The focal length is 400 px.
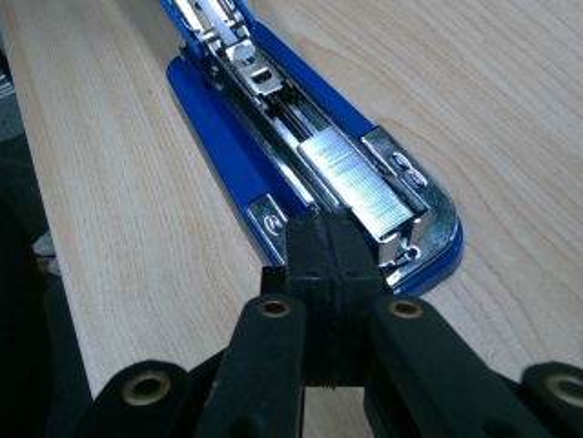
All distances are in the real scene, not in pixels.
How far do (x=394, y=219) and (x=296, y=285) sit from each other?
39mm

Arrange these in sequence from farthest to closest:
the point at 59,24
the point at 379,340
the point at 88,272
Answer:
the point at 59,24 > the point at 88,272 > the point at 379,340

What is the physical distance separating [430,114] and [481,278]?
65 mm

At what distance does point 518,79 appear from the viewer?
6.05 inches

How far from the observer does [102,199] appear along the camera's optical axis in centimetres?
15.3

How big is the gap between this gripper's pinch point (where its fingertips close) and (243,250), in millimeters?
33

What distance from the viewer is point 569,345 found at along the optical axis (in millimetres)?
111

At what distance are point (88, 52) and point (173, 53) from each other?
4.7cm

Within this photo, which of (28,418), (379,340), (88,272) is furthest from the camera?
(28,418)

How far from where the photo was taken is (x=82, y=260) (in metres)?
0.142

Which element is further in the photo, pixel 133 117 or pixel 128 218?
pixel 133 117

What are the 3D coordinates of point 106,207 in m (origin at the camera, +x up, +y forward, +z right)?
(0.005, 0.151, -0.072)

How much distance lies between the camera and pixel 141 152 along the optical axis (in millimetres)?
161

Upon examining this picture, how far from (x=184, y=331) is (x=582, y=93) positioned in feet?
0.540

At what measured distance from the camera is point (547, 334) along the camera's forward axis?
11.3cm

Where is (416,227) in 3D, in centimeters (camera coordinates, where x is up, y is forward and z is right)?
(-0.2, 10.7, 3.4)

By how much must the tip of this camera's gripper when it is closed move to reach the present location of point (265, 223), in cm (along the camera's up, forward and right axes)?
(0.5, 1.3, -1.5)

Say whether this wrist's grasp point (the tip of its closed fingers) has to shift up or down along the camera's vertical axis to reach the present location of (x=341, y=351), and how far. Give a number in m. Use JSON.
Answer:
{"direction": "down", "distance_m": 0.019}

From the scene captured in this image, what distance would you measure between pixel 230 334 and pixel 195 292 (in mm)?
19

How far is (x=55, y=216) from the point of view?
0.153m

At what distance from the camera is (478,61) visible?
16.0 centimetres

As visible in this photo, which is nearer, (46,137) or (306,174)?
(306,174)

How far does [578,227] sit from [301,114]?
94mm

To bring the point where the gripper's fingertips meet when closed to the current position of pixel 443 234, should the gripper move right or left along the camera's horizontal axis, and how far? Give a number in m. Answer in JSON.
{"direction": "right", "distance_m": 0.037}

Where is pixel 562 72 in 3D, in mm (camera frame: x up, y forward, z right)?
(56, 153, 104)

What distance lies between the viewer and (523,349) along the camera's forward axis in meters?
0.112

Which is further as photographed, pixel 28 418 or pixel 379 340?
pixel 28 418
